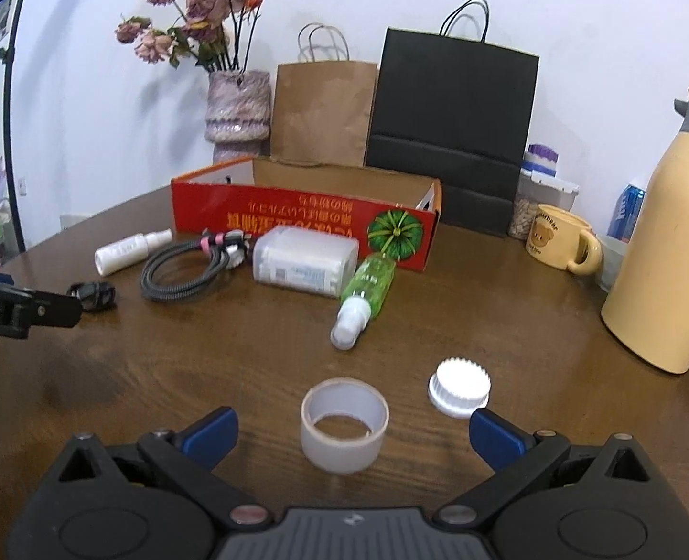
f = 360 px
[request] From the mug at (561, 244), how far is the white cap at (459, 387) (mm)? Leave out the unit.
[reply] 376
[request] From the spot at (304, 490), how far is the spot at (603, 127) (mm)? Leave out the unit.
[reply] 764
[request] From the spot at (162, 74), how far is the spot at (457, 55) (mm)? Leave out the unit.
[reply] 721
[request] From the spot at (316, 356), how far is the spot at (366, 122) (mm)? Leave out the unit.
[reply] 501
[request] Tell me the distance from the viewpoint to the mug at (561, 244). Answer in mm. Leave out the unit.
[reply] 456
[request] So how far away from us is the white cap at (459, 387) in this picture (mm)? Leave out the unit.
[reply] 204
